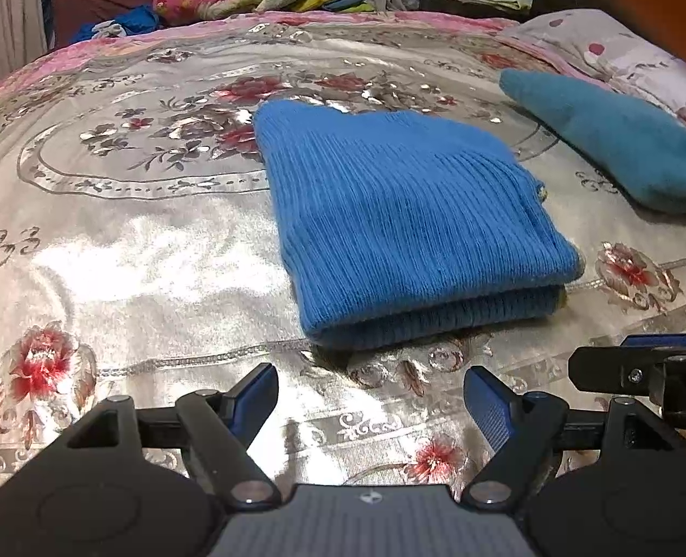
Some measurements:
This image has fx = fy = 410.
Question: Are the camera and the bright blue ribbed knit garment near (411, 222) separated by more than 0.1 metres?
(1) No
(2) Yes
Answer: (2) Yes

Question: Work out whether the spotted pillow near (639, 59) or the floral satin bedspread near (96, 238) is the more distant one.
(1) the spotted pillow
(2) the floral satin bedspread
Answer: (1) the spotted pillow

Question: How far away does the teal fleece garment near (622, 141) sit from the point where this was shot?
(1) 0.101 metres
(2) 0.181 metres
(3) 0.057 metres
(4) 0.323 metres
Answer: (4) 0.323 metres

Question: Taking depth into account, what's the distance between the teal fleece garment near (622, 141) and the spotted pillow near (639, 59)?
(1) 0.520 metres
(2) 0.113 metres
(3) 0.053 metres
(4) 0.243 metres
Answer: (1) 0.520 metres

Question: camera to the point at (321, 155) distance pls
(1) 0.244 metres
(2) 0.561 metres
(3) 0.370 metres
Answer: (1) 0.244 metres

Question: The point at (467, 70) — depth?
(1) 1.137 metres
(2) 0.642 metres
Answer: (2) 0.642 metres

